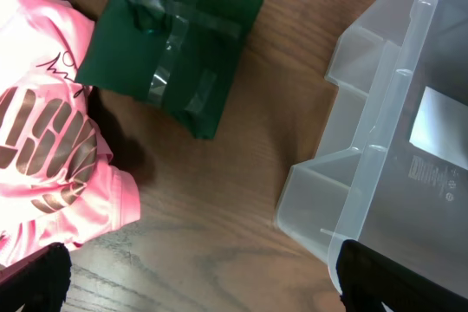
(1) how much further does the gripper need to advance to be level with the garment at <35, 191>
(Unit: inches) Answer in a sentence.
Solution: The garment at <35, 191> is 4.2 inches ahead.
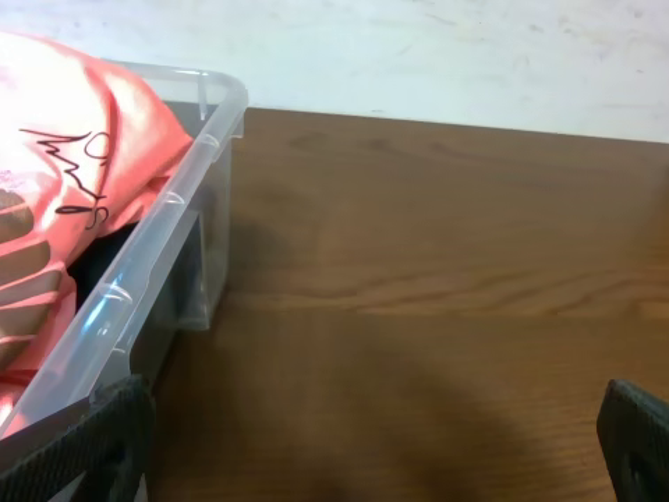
(2) how much further does the gripper need to advance to be level with the garment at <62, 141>
(Unit: inches) Answer in a sentence.
Solution: The garment is 3.7 inches ahead.
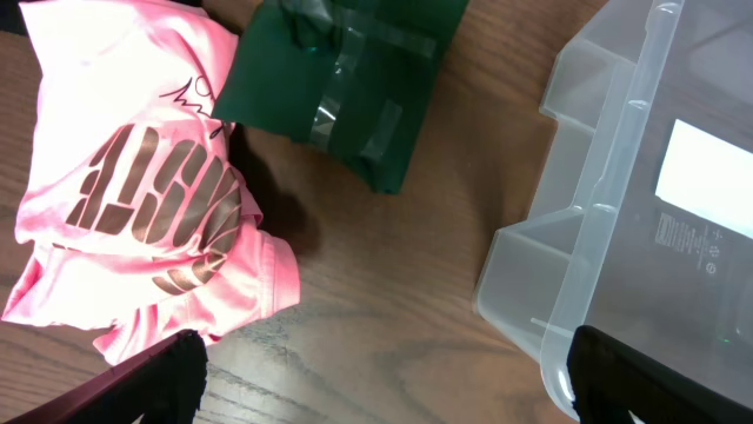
(3) how much further does the gripper need to advance to be level with the garment at <155, 263>
(Unit: inches) Answer in a sentence.
Solution: The garment at <155, 263> is 4.3 inches ahead.
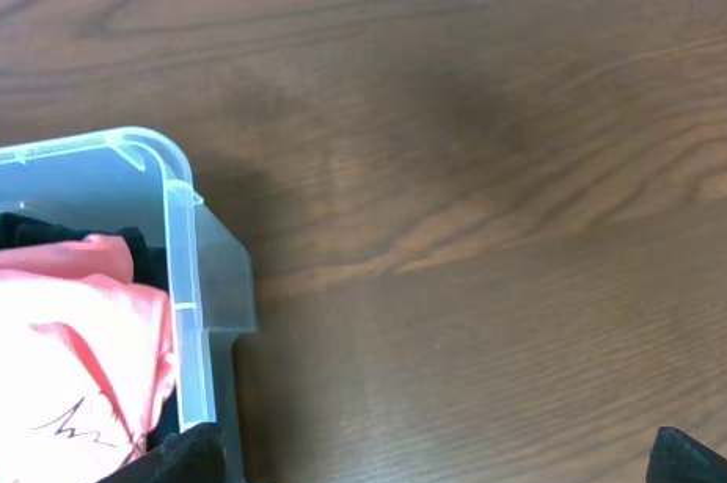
(4) how much further does the gripper need to advance to be level with the black garment at <8, 232>
(Unit: inches) Answer in a sentence.
Solution: The black garment at <8, 232> is 6.7 inches ahead.
